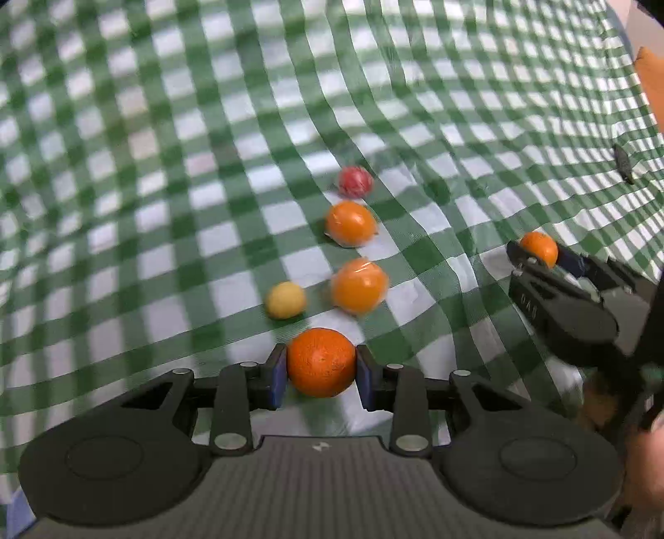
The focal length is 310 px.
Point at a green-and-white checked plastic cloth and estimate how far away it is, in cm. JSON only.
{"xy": [176, 143], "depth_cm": 31.3}
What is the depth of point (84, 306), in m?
0.221
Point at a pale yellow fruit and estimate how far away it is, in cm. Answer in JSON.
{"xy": [286, 300], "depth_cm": 21.5}
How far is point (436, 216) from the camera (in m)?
0.261
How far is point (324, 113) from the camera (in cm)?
33.8
